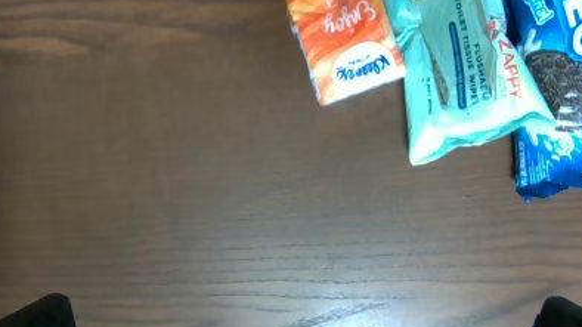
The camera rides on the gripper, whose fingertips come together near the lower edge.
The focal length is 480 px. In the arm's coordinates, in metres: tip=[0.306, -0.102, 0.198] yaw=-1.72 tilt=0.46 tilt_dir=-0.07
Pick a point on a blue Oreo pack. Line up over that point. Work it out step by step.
Blue Oreo pack: pixel (567, 154)
Where the gripper would land: (311, 208)
Offset right in the image ≈ 0.142 m
Offset up in the image ≈ 0.036 m
Image right, in the arm's axes = (cos(yaw), sin(yaw)) = (cos(-1.72), sin(-1.72)) = (-0.149, -0.989)
Image up, in the arm's axes = (-sin(yaw), cos(yaw)) = (0.989, -0.149)
Move = offset right · image right + offset up · image up = 0.142 · (-0.149, -0.989) + 0.036 · (0.989, -0.149) = (0.014, -0.146) m
Target = tip + move = (0.306, -0.102) + (0.014, -0.146) = (0.320, -0.248) m
Distance to move = √(0.014² + (-0.146)²) = 0.147 m
Already lined up (within 0.02 m)? 0.147 ≥ 0.02, so no
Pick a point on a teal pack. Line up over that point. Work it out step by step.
Teal pack: pixel (471, 92)
Where the gripper would land: (311, 208)
Offset right in the image ≈ 0.086 m
Offset up in the image ≈ 0.069 m
Image right, in the arm's axes = (cos(yaw), sin(yaw)) = (cos(-1.72), sin(-1.72)) = (-0.149, -0.989)
Image up, in the arm's axes = (-sin(yaw), cos(yaw)) = (0.989, -0.149)
Move = offset right · image right + offset up · image up = 0.086 · (-0.149, -0.989) + 0.069 · (0.989, -0.149) = (0.055, -0.095) m
Target = tip + move = (0.306, -0.102) + (0.055, -0.095) = (0.361, -0.197) m
Distance to move = √(0.055² + (-0.095)²) = 0.110 m
Already lined up (within 0.02 m)? 0.110 ≥ 0.02, so no
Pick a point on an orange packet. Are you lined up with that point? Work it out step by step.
Orange packet: pixel (341, 25)
Where the gripper would land: (311, 208)
Offset right in the image ≈ 0.016 m
Offset up in the image ≈ 0.107 m
Image right, in the arm's axes = (cos(yaw), sin(yaw)) = (cos(-1.72), sin(-1.72)) = (-0.149, -0.989)
Image up, in the arm's axes = (-sin(yaw), cos(yaw)) = (0.989, -0.149)
Move = offset right · image right + offset up · image up = 0.016 · (-0.149, -0.989) + 0.107 · (0.989, -0.149) = (0.103, -0.032) m
Target = tip + move = (0.306, -0.102) + (0.103, -0.032) = (0.409, -0.134) m
Distance to move = √(0.103² + (-0.032)²) = 0.108 m
Lined up (within 0.02 m)? 0.108 ≥ 0.02, so no
